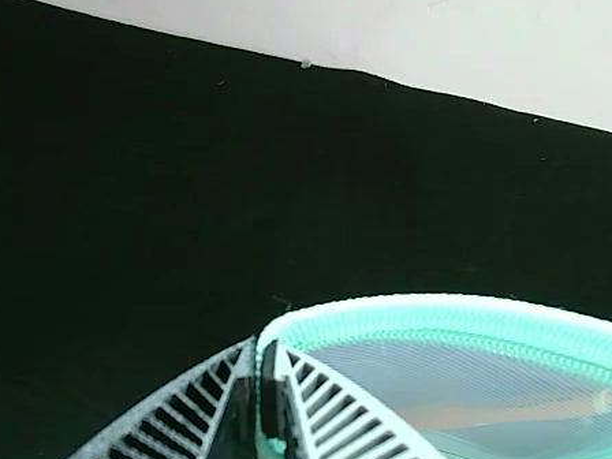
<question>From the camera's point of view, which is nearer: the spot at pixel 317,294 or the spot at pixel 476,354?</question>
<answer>The spot at pixel 476,354.</answer>
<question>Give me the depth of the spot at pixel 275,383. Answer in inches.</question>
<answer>Roughly 4.9 inches.</answer>
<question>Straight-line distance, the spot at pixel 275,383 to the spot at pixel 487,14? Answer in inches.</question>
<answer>Roughly 18.6 inches.</answer>
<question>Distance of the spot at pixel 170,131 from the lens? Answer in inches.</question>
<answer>Roughly 20.7 inches.</answer>
